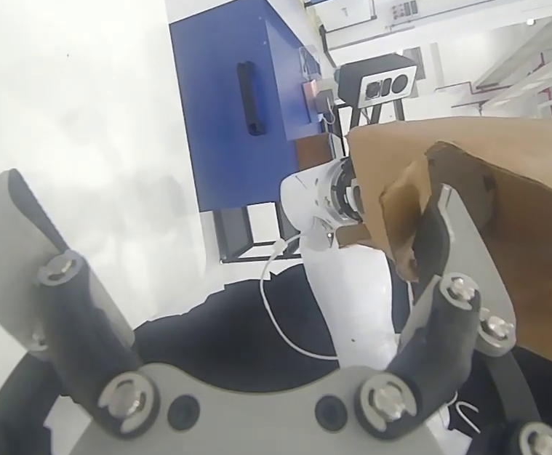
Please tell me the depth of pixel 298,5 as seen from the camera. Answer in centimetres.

The distance from the camera to pixel 298,5 is 481.8 centimetres.

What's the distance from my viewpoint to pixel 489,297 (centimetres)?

The distance from the camera to pixel 489,297 comes out to 9.4 centimetres.

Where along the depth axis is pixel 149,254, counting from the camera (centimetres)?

In camera coordinates, pixel 149,254 has a depth of 48.3 centimetres.

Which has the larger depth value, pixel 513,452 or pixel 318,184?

Of pixel 513,452 and pixel 318,184, the one farther from the camera is pixel 318,184.

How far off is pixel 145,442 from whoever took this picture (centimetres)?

From the lens, pixel 145,442 is about 5.8 centimetres away.

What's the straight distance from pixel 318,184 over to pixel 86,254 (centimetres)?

The real-world distance between pixel 318,184 and pixel 86,254 is approximately 27.2 centimetres.

